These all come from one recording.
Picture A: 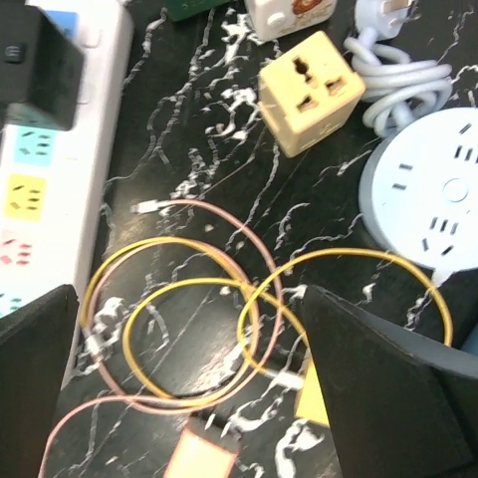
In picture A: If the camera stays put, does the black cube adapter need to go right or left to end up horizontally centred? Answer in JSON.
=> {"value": "right"}
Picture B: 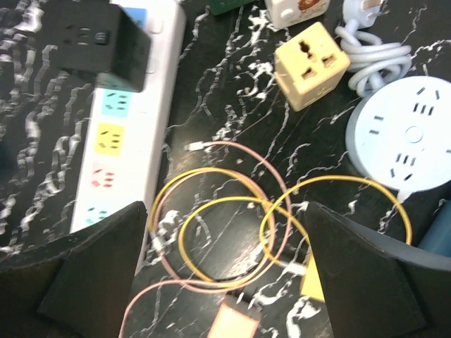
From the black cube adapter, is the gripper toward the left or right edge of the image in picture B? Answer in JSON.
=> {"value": "right"}
